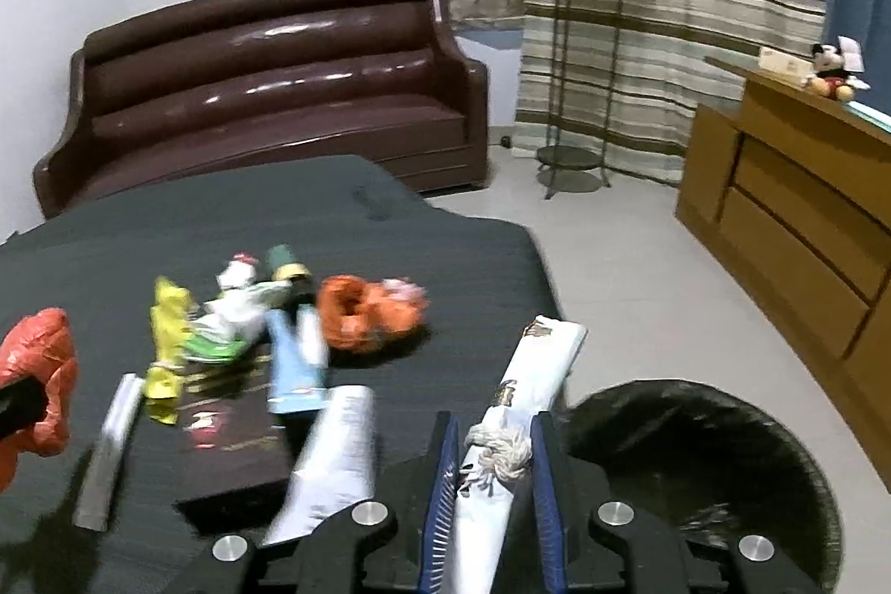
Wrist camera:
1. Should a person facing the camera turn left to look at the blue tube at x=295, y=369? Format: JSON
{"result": "no"}
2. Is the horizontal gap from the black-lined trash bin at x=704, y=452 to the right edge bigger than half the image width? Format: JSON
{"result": "no"}
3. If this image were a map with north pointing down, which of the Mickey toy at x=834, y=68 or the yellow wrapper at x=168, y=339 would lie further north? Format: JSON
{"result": "the yellow wrapper"}
